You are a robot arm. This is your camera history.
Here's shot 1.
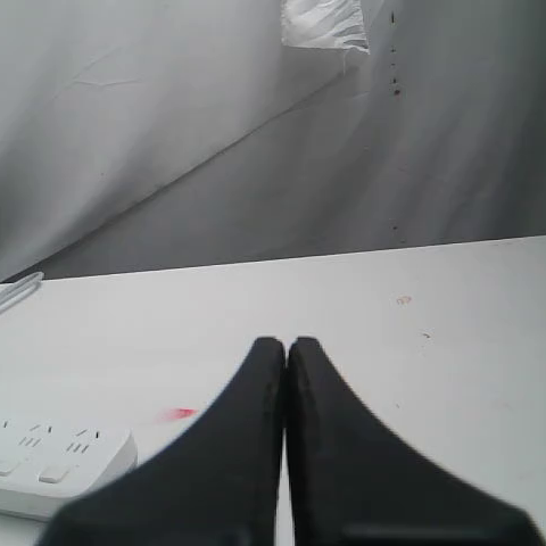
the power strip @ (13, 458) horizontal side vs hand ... Left.
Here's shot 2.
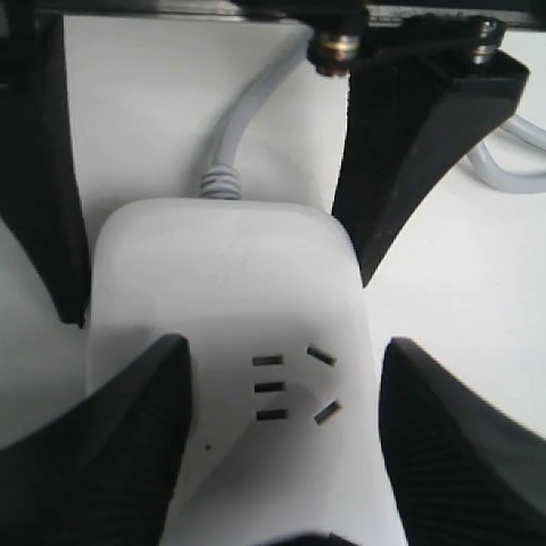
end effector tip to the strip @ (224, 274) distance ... 4 centimeters.
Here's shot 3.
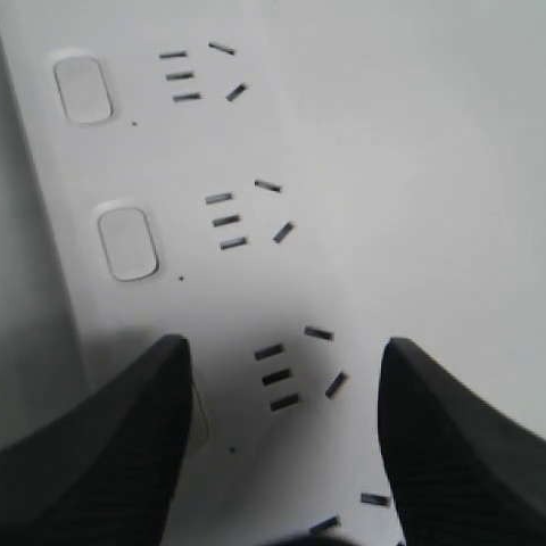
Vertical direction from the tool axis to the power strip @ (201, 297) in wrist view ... Up.
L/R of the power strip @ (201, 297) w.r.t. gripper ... Left.
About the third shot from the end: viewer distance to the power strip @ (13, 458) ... 39 centimeters.
